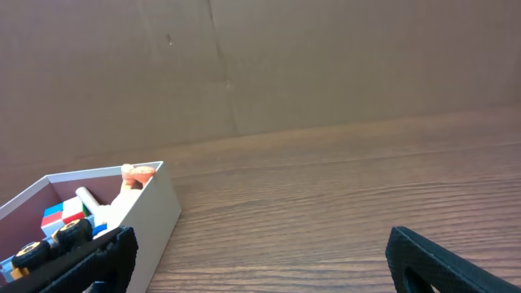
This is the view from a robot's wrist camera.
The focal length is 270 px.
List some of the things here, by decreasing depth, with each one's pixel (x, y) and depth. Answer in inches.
white cylindrical object: [86, 197]; 15.5 in
red white blue cube: [59, 215]; 14.7 in
orange plush toy: [134, 179]; 14.5 in
white box: [153, 216]; 13.0 in

